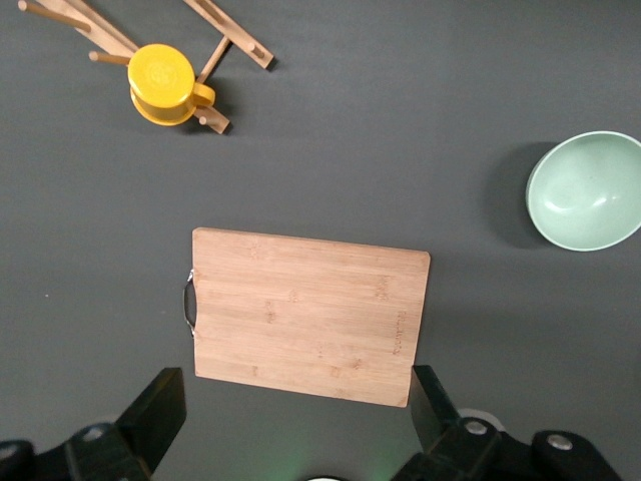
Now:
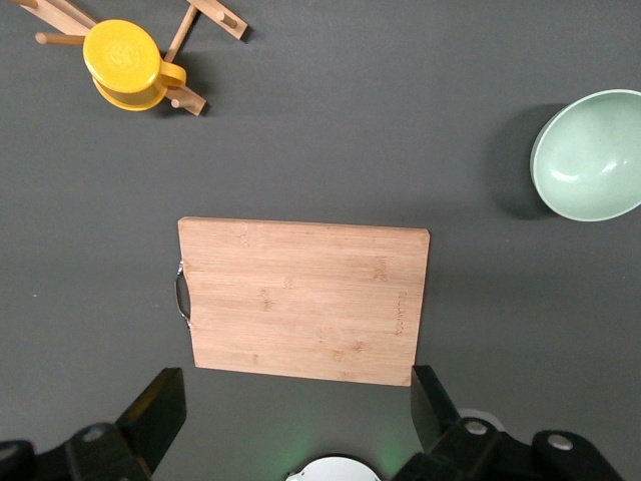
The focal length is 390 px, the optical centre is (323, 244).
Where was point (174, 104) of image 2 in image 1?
[202, 121]
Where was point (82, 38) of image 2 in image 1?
[126, 58]
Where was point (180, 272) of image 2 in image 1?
[190, 279]
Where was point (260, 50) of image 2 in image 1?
[283, 79]
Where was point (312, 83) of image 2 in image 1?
[328, 111]
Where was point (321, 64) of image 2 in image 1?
[337, 95]
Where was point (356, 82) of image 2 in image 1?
[368, 112]
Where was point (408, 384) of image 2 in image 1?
[403, 404]
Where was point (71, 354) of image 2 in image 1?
[75, 356]
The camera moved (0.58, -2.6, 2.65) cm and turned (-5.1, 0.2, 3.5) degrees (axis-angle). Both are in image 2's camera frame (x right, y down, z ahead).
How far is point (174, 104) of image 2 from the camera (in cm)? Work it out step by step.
Match in image 1: (202, 121)
Lens distortion: small
Corrected for the turn = (202, 121) rotated by (5.1, -0.2, -3.5) degrees = (188, 90)
Shift in x = 188 - 174 = 14 px
Pixels from centre = 188 - 323 = -135 px
Depth = (focal length × move right - pixels from centre × move ahead) / shift = (390 × 0.58 - (-135) × 2.65) / 14 = (226.2 - (-357.75)) / 14 = 583.95 / 14 = 41.7 cm
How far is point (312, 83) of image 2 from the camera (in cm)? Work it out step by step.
Match in image 1: (328, 111)
Lens distortion: small
Corrected for the turn = (328, 111) rotated by (5.1, -0.2, -3.5) degrees = (317, 71)
Shift in y = 71 - 83 = -12 px
Pixels from centre = 71 - 244 = -173 px
Depth = (focal length × move down - pixels from centre × move ahead) / shift = (390 × (-2.6) - (-173) × 2.65) / (-12) = (-1014 - (-458.45)) / (-12) = -555.55 / (-12) = 46.3 cm
